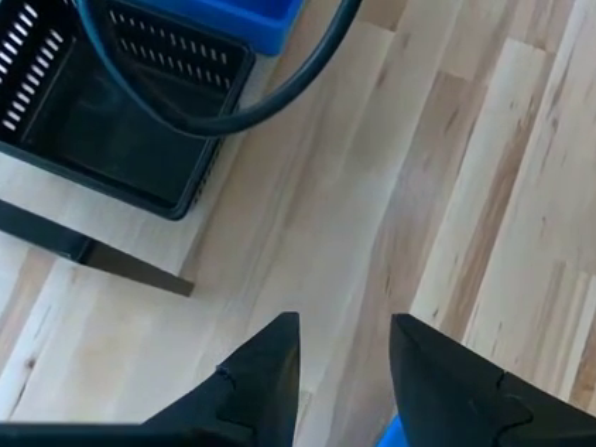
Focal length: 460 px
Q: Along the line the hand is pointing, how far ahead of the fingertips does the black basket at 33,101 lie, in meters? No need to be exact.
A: 0.25 meters in the pointing direction.
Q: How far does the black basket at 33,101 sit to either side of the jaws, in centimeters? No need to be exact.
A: 21 centimeters left, approximately.
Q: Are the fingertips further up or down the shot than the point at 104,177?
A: The fingertips are further down in the shot.
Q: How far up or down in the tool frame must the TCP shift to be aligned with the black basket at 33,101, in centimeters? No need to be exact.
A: You'd move 5 centimeters up.
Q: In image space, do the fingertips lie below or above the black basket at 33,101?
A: The fingertips appear below the black basket at 33,101 in the picture.
